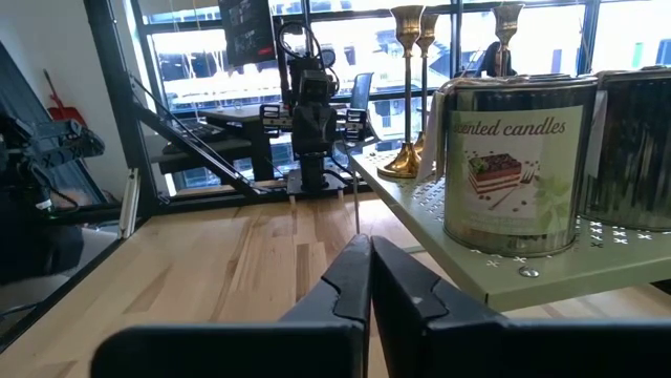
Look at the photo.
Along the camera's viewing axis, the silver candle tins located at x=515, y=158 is 17.2 cm out.
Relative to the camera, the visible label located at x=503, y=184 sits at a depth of 17.8 cm.
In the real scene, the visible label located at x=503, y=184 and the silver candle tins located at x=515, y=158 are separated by 1.5 cm, point to point.
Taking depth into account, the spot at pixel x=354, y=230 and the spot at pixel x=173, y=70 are 332.3 cm apart.
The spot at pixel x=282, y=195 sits 77.0 cm from the camera.
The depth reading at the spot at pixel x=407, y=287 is 7.0 cm.
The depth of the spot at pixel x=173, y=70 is 322.5 cm.
